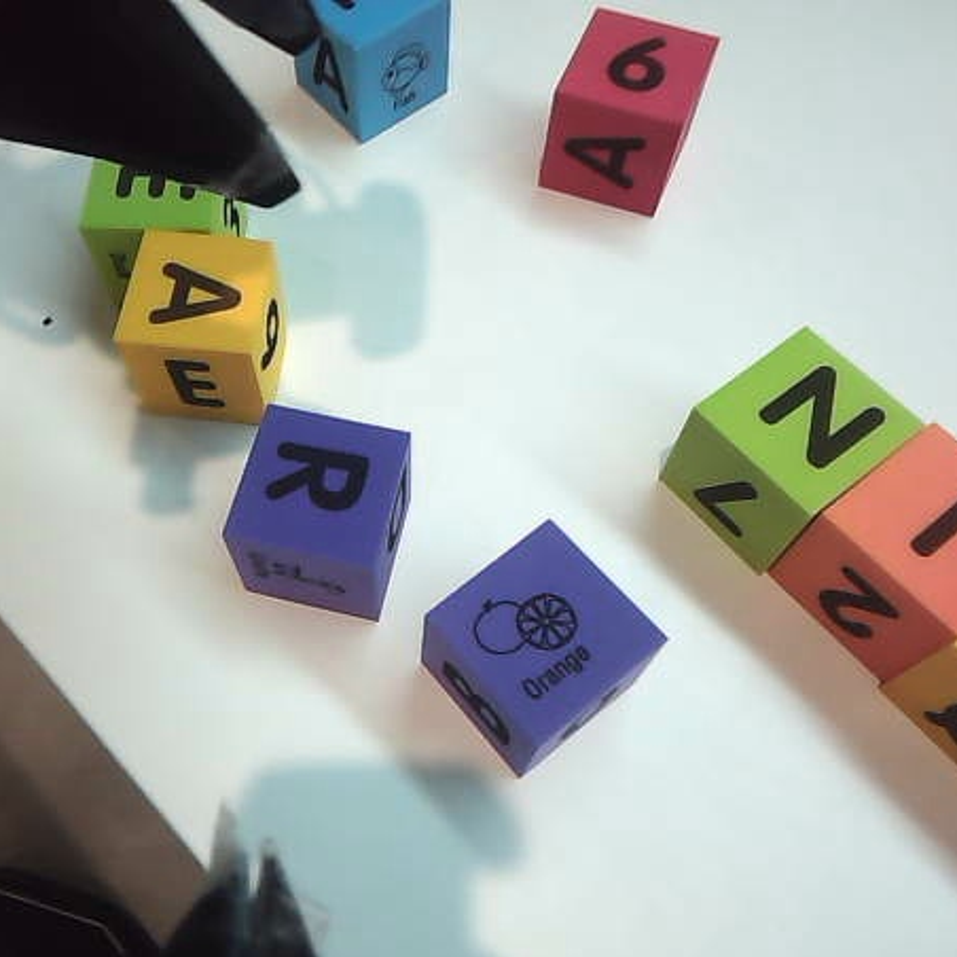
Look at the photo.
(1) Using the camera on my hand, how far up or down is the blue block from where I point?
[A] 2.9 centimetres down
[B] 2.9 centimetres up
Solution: B
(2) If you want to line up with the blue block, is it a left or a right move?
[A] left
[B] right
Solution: B
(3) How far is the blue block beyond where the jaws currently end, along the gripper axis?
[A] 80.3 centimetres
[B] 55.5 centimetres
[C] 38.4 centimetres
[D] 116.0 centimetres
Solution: C
